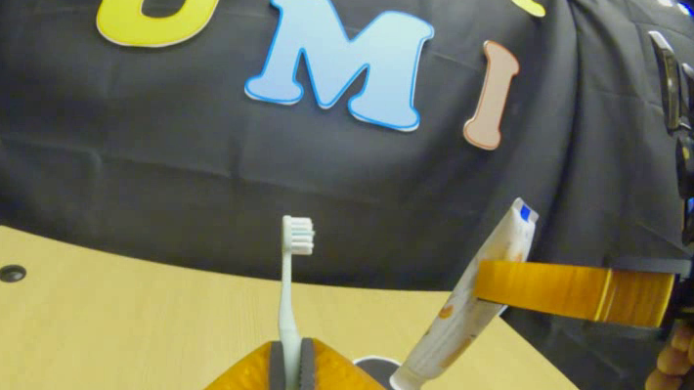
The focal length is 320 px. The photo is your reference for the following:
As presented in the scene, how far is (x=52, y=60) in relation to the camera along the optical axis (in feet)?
1.388

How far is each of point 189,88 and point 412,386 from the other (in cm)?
69.1

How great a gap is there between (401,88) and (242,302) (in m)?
0.623

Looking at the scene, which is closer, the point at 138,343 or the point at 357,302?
the point at 138,343

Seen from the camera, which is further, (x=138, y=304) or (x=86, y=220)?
(x=86, y=220)

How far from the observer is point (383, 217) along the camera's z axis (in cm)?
74.9

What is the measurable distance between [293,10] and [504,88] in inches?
23.98

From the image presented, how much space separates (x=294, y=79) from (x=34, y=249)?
2.229 ft

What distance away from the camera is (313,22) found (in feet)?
2.030

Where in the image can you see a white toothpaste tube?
(469, 302)

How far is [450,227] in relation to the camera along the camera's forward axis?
32.13 inches

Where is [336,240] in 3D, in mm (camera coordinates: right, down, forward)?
(-23, 122, 728)

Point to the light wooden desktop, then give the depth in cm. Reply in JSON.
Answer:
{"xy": [86, 338], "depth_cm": 25.7}

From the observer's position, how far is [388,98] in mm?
693

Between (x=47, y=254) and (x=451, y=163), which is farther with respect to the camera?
(x=451, y=163)

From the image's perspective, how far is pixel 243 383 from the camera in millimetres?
91

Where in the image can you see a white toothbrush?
(288,290)

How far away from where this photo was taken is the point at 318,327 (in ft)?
1.599

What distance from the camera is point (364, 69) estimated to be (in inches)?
26.38

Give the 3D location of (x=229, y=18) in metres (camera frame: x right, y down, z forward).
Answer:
(-0.241, -0.460, 0.564)
